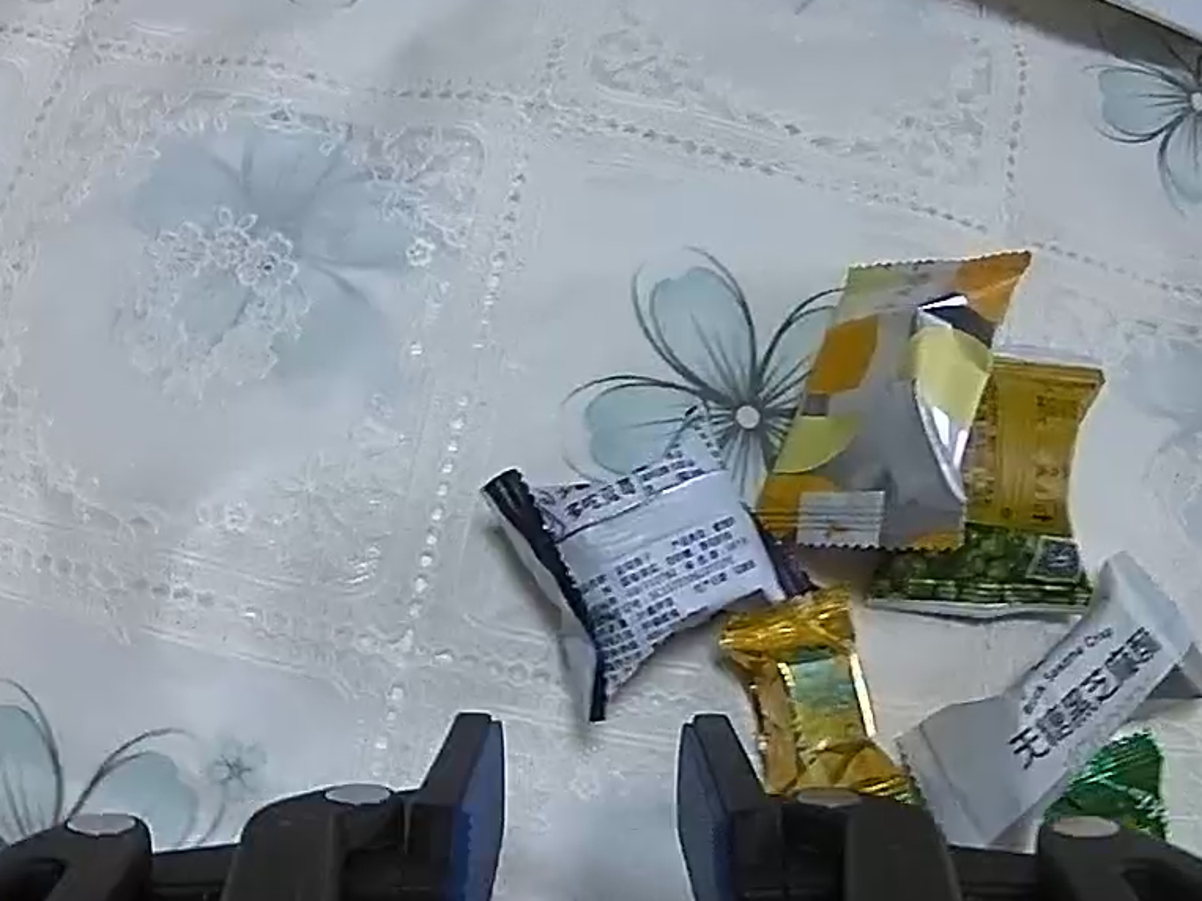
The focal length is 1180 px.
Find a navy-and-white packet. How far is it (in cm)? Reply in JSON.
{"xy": [654, 571], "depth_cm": 22.4}
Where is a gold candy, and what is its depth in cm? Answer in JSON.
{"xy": [812, 704], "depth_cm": 23.0}
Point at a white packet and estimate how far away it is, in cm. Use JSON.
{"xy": [1056, 720], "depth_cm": 22.9}
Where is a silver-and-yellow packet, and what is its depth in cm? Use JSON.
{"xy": [898, 405], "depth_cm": 23.5}
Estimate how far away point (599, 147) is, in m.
0.282
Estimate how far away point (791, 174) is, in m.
0.287
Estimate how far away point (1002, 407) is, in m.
0.247
